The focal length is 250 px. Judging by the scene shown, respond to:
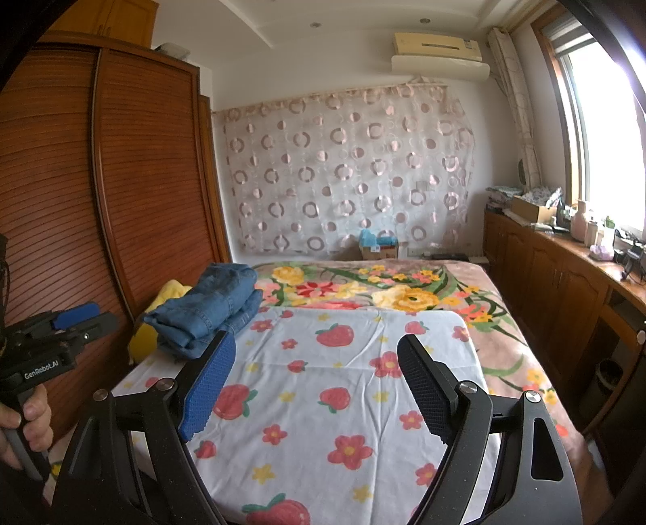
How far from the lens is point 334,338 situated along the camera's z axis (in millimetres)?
488

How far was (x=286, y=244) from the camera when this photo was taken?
7.645 feet

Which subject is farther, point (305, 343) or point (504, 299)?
point (504, 299)

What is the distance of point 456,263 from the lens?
138.9 centimetres

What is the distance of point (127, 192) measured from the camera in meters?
0.776

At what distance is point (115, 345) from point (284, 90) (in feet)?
7.436

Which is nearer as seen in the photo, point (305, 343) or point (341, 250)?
point (305, 343)

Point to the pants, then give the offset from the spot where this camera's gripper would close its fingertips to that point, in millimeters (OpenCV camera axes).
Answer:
[210, 307], offset (-216, 45, 350)

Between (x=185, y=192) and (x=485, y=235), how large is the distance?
2.308m

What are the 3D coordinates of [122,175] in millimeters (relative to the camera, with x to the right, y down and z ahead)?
(-781, -374, 737)

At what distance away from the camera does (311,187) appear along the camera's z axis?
82.33 inches

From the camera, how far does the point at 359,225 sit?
2.136 meters

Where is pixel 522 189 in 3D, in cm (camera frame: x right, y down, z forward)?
(171.9, -64.8, 145.9)

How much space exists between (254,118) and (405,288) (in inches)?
75.88

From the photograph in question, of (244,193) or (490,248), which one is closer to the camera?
(490,248)

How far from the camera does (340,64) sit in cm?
163.1

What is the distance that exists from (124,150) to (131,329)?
0.753 m

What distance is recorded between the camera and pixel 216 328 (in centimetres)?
48.3
